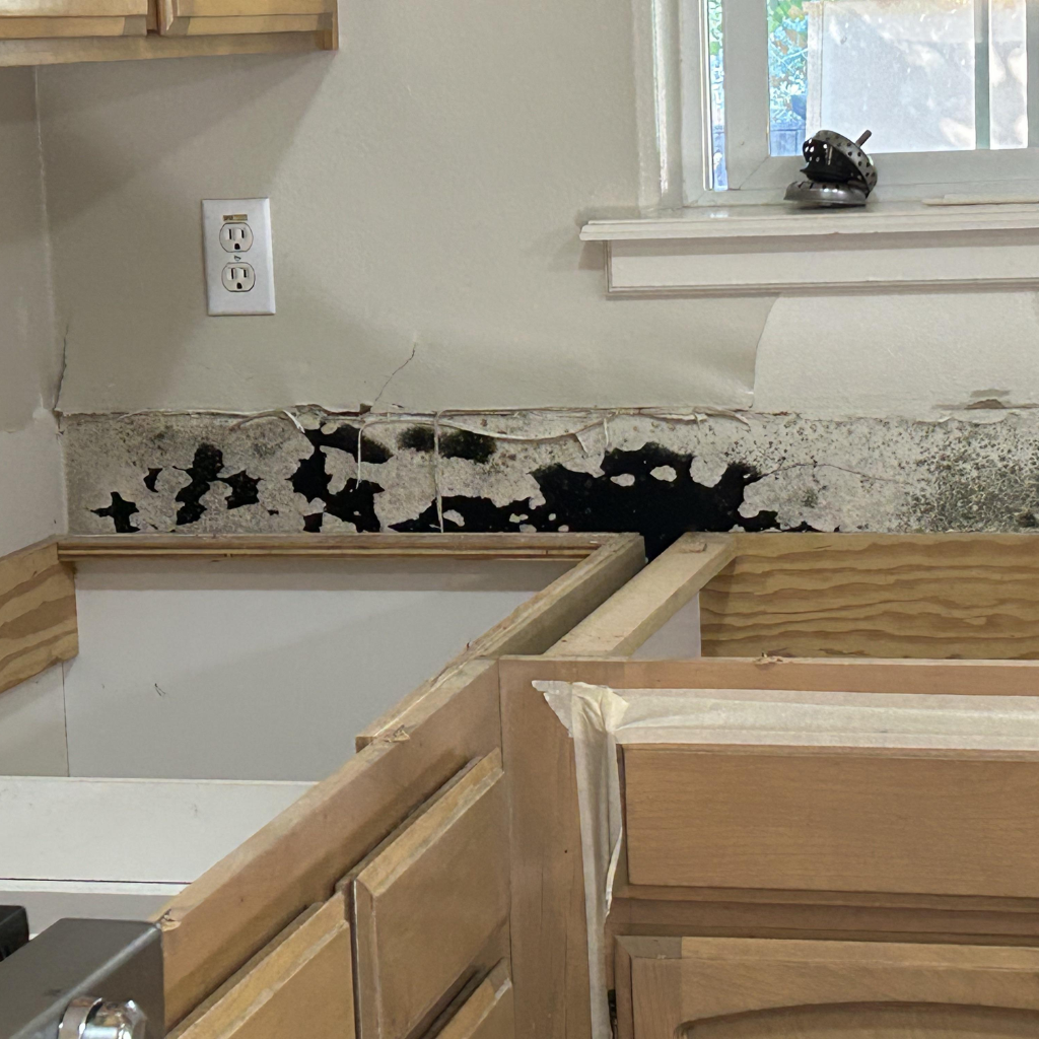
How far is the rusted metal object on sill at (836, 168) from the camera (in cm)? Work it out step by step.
Edge pixels: (788, 185), (874, 185)
True span: about 8.4 cm
Span in pixels = 874 - 788 = 86 px
Focal length: about 3040 px
Distance from the camera = focal length * true span / span in pixels = 3040 * 8.4 / 86 = 296.9 cm
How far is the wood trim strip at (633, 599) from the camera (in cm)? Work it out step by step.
Edge pixels: (584, 655), (729, 533)
True span: about 17.1 cm
Span in pixels = sqrt((729 - 584)^2 + (655 - 533)^2) = 189 px
Distance from the camera = focal length * true span / span in pixels = 3040 * 17.1 / 189 = 275.0 cm
